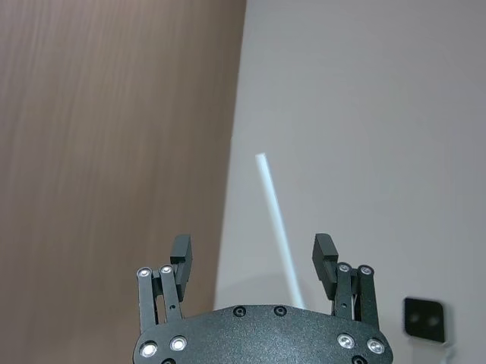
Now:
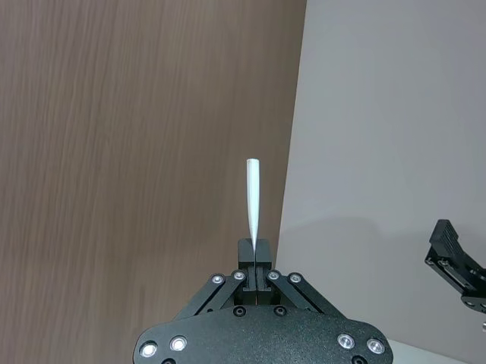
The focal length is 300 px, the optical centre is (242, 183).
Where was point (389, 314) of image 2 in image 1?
hidden
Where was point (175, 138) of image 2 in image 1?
[108, 210]
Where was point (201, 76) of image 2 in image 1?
[135, 148]
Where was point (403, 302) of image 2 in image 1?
hidden
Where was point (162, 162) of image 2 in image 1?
[95, 235]
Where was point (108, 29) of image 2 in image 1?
[31, 133]
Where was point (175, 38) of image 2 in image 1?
[104, 122]
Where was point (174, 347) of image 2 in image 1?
on the gripper
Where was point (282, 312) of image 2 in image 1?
on the gripper
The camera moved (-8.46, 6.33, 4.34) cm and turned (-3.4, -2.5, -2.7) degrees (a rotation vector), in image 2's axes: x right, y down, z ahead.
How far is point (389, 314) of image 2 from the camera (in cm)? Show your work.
Same point in image 1: hidden, so can't triangulate
Estimated depth ≈ 67.3 cm
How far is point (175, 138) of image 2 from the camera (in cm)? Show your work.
Same point in image 1: (108, 210)
Lens distortion: small
With the camera's turn undone = (108, 210) rotated by (3.4, 2.5, 2.7) degrees = (123, 186)
Shift in x = 123 − 175 = -52 px
Pixels from centre = 123 − 242 = -119 px
Depth = (focal length × move right − pixels from centre × move ahead) ÷ shift = (300 × (-8.46) − (-119) × 4.34) ÷ (-52) = (-2538 − (-516.46)) ÷ (-52) = -2021.54 ÷ (-52) = 38.9 cm
